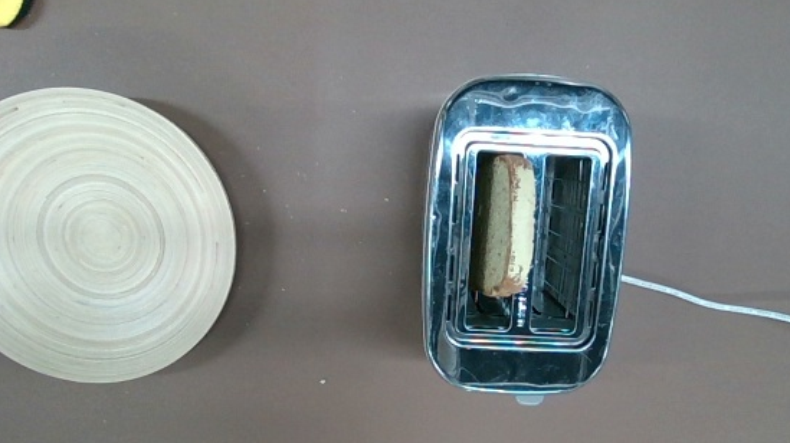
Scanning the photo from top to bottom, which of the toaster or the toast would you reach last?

the toaster

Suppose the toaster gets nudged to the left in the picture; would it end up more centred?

yes

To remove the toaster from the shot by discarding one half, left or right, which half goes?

right

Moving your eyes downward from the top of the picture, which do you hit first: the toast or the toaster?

the toast

